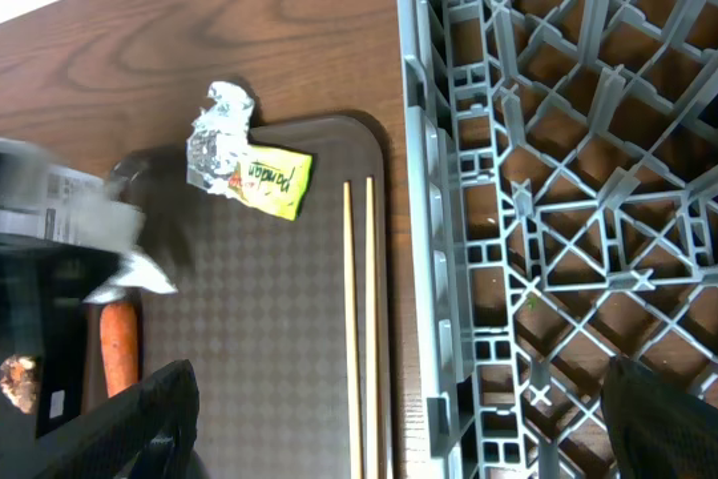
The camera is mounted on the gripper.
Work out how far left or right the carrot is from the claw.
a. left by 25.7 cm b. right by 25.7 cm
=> a
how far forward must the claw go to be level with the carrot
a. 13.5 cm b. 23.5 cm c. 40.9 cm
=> b
